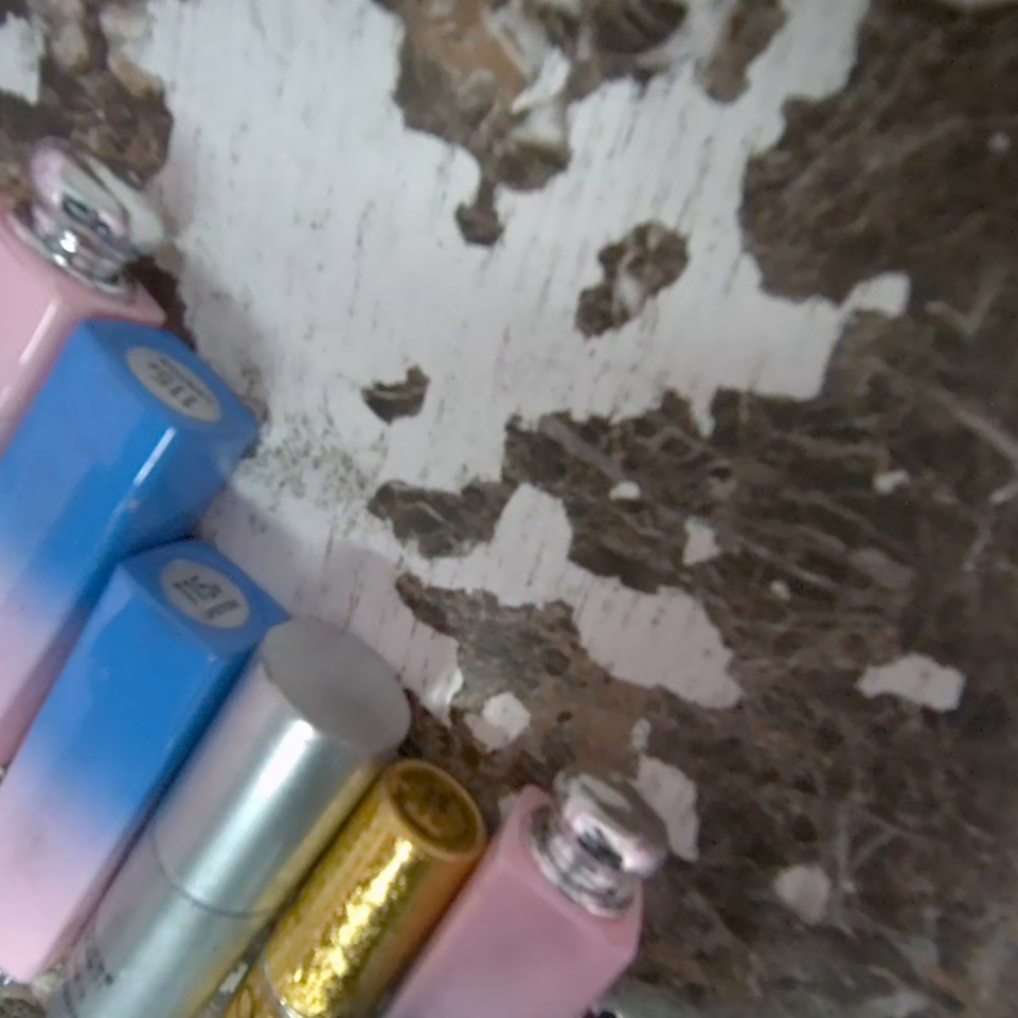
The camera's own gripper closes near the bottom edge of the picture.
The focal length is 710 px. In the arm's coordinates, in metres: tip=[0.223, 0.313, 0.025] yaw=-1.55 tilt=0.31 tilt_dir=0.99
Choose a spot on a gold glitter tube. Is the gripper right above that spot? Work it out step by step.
Gold glitter tube: pixel (371, 903)
Spot straight below the gripper: (471, 990)
Error right in the image: about -0.014 m
Error up in the image: about 0.009 m
Image right, in the arm's axes = (cos(yaw), sin(yaw)) = (cos(-1.55), sin(-1.55)) = (0.021, -1.000)
Image up, in the arm's axes = (-sin(yaw), cos(yaw)) = (1.000, 0.021)
Move = error right * image right + error up * image up = -0.014 * (0.021, -1.000) + 0.009 * (1.000, 0.021) = (0.009, 0.014) m
New position = tip + move = (0.223, 0.313) + (0.009, 0.014) = (0.232, 0.327) m
Length of the move = sqrt(0.009^2 + 0.014^2) = 0.017 m
Lined up (within 0.02 m)? 0.017 < 0.02, so yes
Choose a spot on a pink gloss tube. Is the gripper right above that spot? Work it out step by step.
Pink gloss tube: pixel (533, 942)
Spot straight below the gripper: (471, 990)
Error right in the image: about 0.008 m
Error up in the image: about 0.011 m
Image right, in the arm's axes = (cos(yaw), sin(yaw)) = (cos(-1.55), sin(-1.55)) = (0.021, -1.000)
Image up, in the arm's axes = (-sin(yaw), cos(yaw)) = (1.000, 0.021)
Move = error right * image right + error up * image up = 0.008 * (0.021, -1.000) + 0.011 * (1.000, 0.021) = (0.011, -0.008) m
New position = tip + move = (0.223, 0.313) + (0.011, -0.008) = (0.234, 0.305) m
Length of the move = sqrt(0.011^2 + (-0.008)^2) = 0.014 m
Lined up (within 0.02 m)? 0.014 < 0.02, so yes
